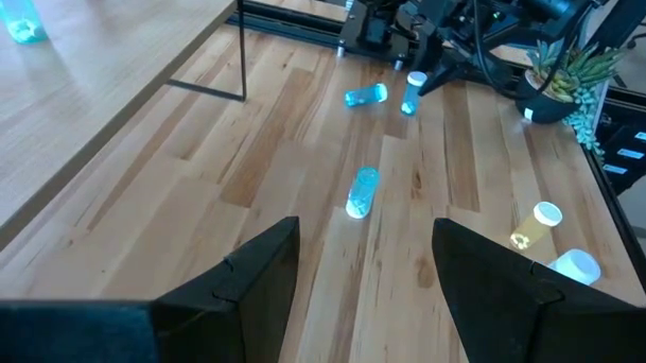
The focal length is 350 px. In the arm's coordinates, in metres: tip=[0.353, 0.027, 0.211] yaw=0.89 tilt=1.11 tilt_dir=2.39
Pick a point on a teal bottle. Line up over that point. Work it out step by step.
Teal bottle: at (362, 191)
Spot straight below the gripper: below the image
Error right in the image ≈ 0.036 m
Error up in the image ≈ 0.172 m
Image right, in the arm's axes = (cos(yaw), sin(yaw)) = (cos(0.89), sin(0.89)) = (0.629, 0.777)
Image up, in the arm's axes = (-sin(yaw), cos(yaw)) = (-0.777, 0.629)
Move = error right * image right + error up * image up = 0.036 * (0.629, 0.777) + 0.172 * (-0.777, 0.629) = (-0.111, 0.136) m
New position = tip + move = (0.353, 0.027) + (-0.111, 0.136) = (0.242, 0.163) m
Distance to move = sqrt((-0.111)^2 + 0.136^2) = 0.176 m
Lined up before the move (within 0.02 m)? 0.176 >= 0.02, so no
